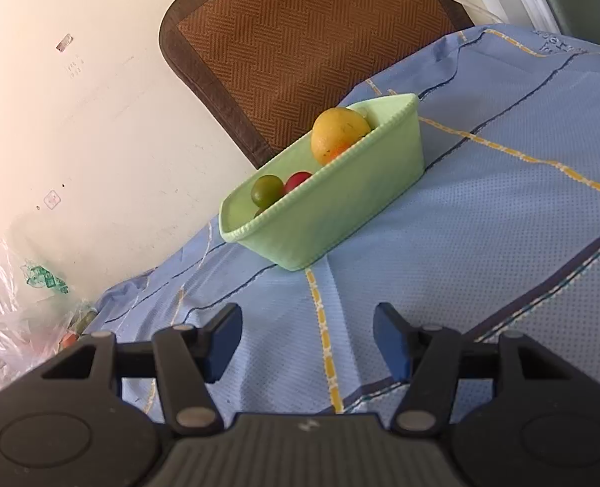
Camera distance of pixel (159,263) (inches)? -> 23.2
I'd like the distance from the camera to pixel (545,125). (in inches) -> 7.7
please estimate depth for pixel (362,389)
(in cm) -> 14.5
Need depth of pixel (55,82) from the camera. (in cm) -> 44.2
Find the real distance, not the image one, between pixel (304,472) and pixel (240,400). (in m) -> 0.148
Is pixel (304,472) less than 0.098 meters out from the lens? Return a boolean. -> true
